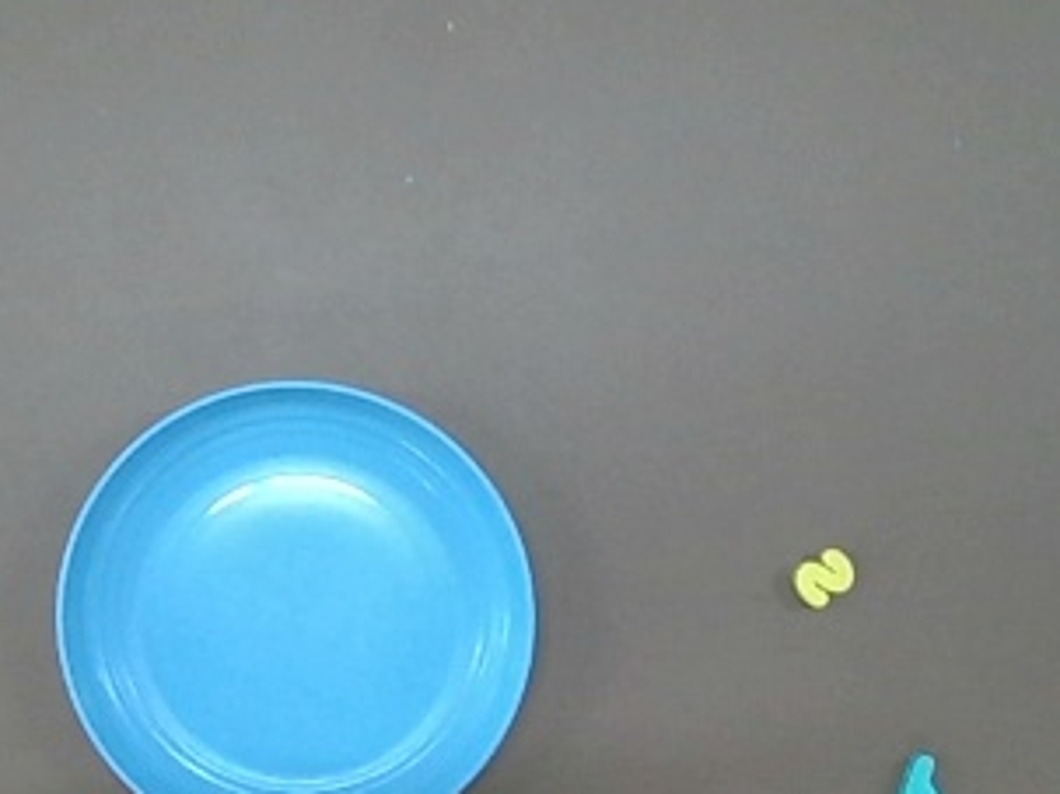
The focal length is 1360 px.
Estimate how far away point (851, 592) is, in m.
0.582
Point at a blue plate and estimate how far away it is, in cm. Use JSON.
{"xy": [292, 592], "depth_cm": 57.9}
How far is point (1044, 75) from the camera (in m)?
0.565
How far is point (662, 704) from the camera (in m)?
0.587
